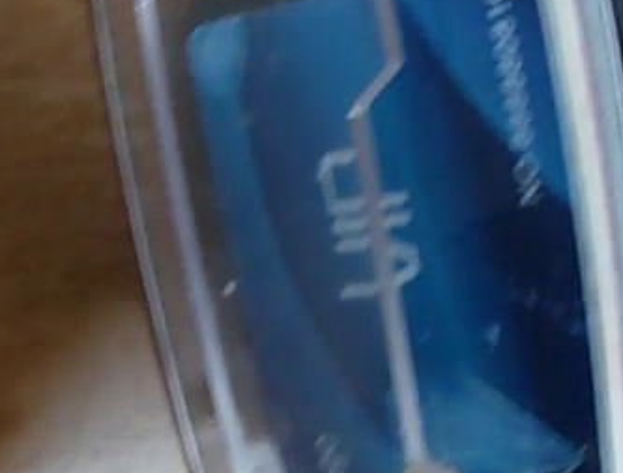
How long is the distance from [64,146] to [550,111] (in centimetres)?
6.8

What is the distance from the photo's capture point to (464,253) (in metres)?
0.096

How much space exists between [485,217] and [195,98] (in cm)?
5.0

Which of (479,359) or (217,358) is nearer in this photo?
(479,359)

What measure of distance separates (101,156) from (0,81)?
19mm

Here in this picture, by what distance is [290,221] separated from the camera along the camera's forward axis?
0.353 feet

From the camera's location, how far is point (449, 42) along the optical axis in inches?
3.52

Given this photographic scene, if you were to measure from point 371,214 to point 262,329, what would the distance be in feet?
0.094

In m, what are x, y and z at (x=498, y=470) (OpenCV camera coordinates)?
(0.025, 0.032, 0.102)

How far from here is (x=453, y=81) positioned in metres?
0.090

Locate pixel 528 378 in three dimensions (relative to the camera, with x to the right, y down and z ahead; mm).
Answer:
(27, 18, 97)

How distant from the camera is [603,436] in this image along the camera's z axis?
94 mm

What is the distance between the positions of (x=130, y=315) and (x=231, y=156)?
29mm

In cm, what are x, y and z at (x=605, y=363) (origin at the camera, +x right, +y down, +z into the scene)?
(3.6, 1.6, 9.2)

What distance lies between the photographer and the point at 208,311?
12.5 centimetres

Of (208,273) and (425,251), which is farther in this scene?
(208,273)

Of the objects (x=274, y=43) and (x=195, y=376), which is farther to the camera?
(x=195, y=376)

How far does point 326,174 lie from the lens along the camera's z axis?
102mm

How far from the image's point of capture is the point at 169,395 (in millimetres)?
122

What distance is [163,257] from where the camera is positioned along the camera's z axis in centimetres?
12.0
